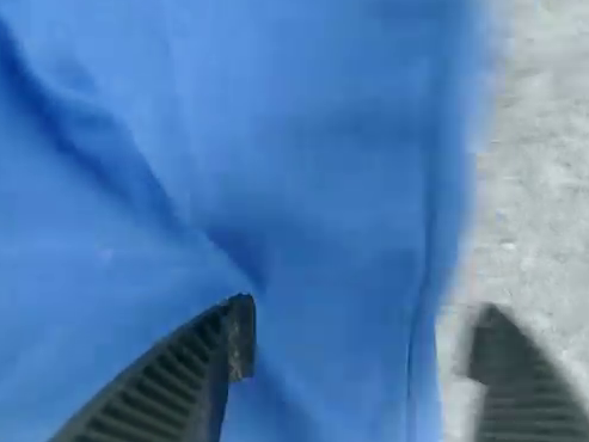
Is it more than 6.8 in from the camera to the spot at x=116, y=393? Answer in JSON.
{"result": false}
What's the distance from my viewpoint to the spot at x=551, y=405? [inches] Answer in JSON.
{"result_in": 3.6}
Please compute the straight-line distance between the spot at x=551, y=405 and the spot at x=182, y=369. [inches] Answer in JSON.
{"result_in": 2.6}
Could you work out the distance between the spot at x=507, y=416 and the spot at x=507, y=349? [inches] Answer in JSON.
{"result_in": 0.7}
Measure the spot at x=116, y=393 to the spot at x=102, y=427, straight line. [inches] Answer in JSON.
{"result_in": 0.3}
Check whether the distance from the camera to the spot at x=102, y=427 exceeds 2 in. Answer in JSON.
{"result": true}
